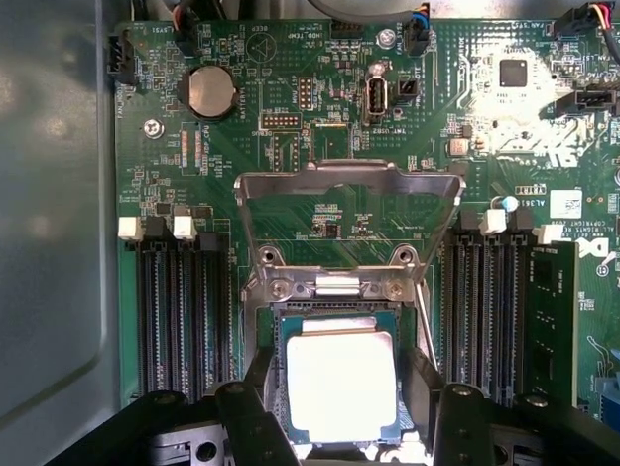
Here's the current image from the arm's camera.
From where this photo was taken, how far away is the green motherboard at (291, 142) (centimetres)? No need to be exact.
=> Depth: 16 centimetres.
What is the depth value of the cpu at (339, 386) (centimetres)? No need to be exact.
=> Approximately 15 centimetres.
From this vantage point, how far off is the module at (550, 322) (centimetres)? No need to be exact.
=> That's 14 centimetres.
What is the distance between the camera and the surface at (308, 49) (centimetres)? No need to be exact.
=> Estimated at 16 centimetres.
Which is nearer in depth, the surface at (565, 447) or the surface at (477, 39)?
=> The closer one is the surface at (565, 447).
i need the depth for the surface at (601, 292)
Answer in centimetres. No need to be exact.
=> Depth: 16 centimetres.
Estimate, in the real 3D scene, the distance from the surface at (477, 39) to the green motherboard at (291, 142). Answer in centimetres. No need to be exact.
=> About 9 centimetres apart.
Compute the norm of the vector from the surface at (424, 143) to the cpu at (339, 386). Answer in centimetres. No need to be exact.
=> ~10 centimetres
